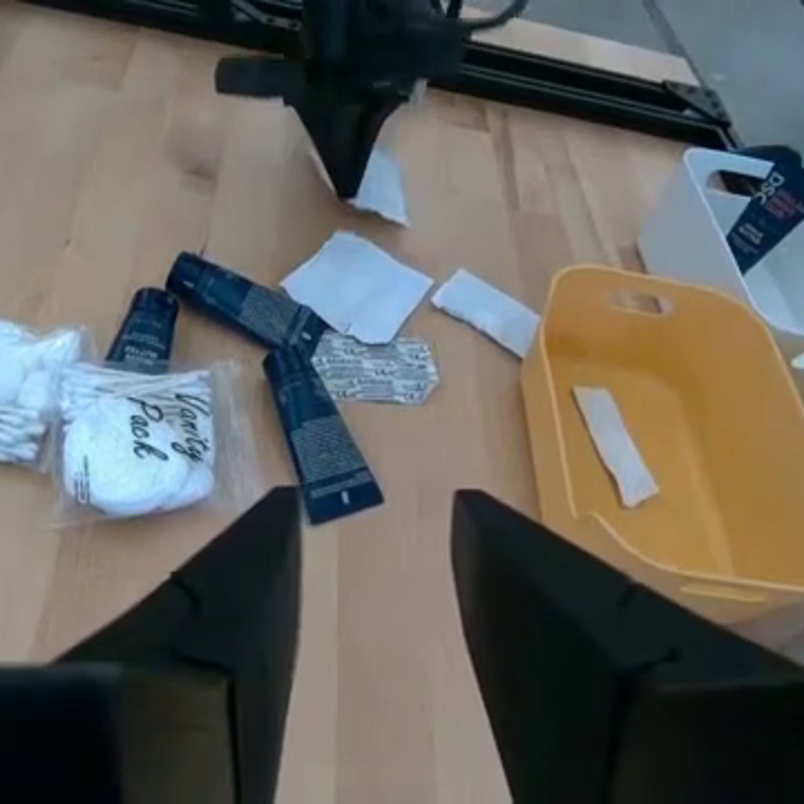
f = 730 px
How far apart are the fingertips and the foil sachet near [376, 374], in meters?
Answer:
0.355
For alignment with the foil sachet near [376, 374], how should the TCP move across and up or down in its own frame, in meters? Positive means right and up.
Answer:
[0.027, -0.093]
